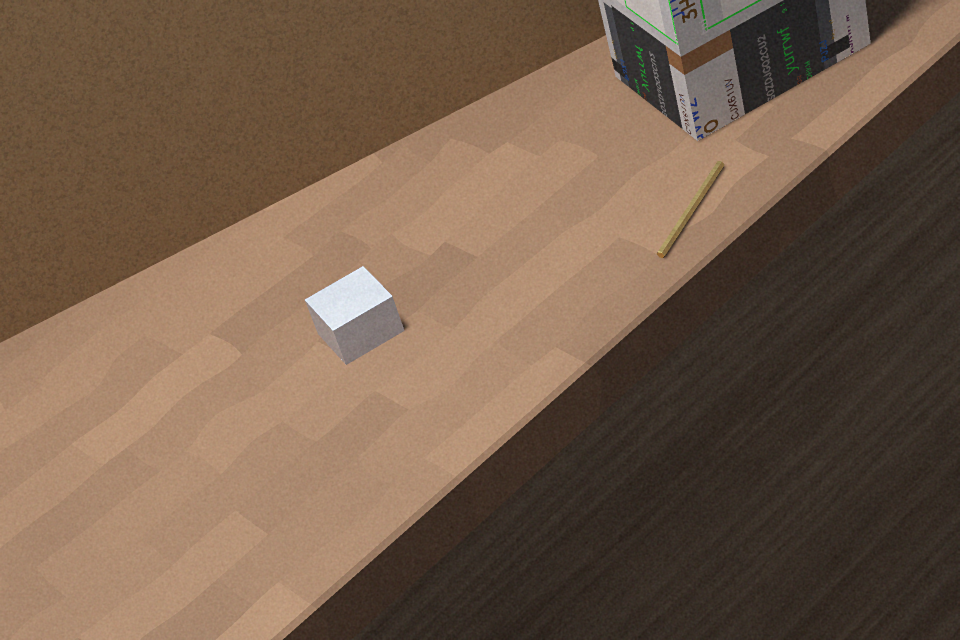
Looking at this photo, is the point at (851, 565) or the block seen at (354, 315) farther from where the picture was taken? Answer: Seen from the camera, of the point at (851, 565) and the block seen at (354, 315) the further one is the point at (851, 565).
Looking at this photo, is the point at (323, 231) or the point at (899, 247) farther from where the picture was taken? Answer: Seen from the camera, of the point at (323, 231) and the point at (899, 247) the further one is the point at (899, 247).
Looking at this photo, is the point at (754, 626) or the point at (233, 154) farther from where the picture was taken? Answer: Seen from the camera, of the point at (754, 626) and the point at (233, 154) the further one is the point at (754, 626).
Looking at this photo, is the point at (784, 430) or the point at (564, 18) farther from where the picture was taken? Answer: Seen from the camera, of the point at (784, 430) and the point at (564, 18) the further one is the point at (784, 430).
How much is the distance from the point at (754, 626) to the block seen at (354, 315)? Answer in feet. Answer: Straight-line distance, the point at (754, 626) to the block seen at (354, 315): 2.4 feet.
What is the Euclidean distance between the point at (564, 18) and the point at (323, 231)? Answer in feet. Answer: The point at (323, 231) lies at a distance from the point at (564, 18) of about 0.5 feet.
For the log: distance between the point at (851, 565) and the point at (899, 247)? Answer in feet. Answer: As the crow flies, the point at (851, 565) to the point at (899, 247) is 1.1 feet.
how far the point at (784, 430) from the point at (233, 154)
Answer in feet. Answer: The actual distance between the point at (784, 430) and the point at (233, 154) is close to 2.7 feet.
